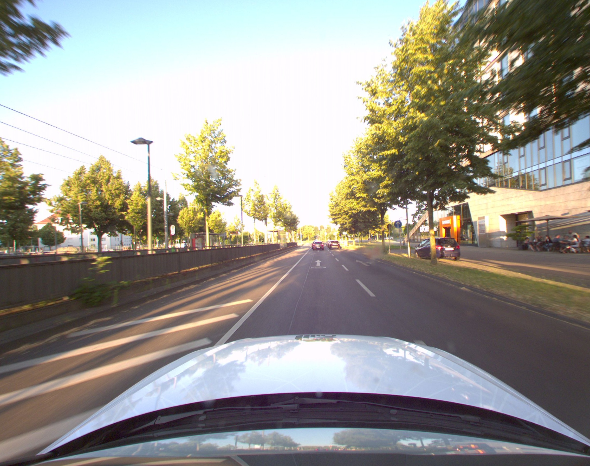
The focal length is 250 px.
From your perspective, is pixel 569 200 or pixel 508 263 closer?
pixel 508 263

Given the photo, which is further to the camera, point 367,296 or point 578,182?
point 578,182

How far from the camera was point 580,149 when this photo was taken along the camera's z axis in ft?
17.4

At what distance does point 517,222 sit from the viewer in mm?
24452

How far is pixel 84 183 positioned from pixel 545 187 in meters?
49.7

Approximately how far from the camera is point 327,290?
761cm

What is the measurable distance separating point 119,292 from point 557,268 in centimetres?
1691

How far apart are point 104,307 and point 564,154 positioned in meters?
11.0

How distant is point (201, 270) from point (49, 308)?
20.3 ft

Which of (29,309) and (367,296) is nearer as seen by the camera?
(29,309)

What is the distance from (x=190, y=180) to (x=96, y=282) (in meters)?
7.42

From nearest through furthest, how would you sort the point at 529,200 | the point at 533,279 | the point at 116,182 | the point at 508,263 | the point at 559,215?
the point at 533,279
the point at 508,263
the point at 559,215
the point at 529,200
the point at 116,182

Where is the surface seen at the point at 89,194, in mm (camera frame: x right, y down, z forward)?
(-25018, -4630, 32953)

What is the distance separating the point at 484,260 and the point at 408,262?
19.1ft

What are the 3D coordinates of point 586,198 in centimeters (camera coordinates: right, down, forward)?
(2052, -243, 1636)

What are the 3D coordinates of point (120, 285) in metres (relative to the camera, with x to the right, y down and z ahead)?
(-4.14, 1.24, 6.32)

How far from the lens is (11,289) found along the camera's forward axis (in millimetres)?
4682

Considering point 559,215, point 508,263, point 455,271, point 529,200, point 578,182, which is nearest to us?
point 455,271

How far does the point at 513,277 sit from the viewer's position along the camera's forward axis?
804 cm

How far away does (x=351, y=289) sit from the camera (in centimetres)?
761

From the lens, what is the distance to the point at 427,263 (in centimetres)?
1270

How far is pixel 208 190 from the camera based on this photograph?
13174mm

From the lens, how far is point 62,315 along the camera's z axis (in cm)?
535
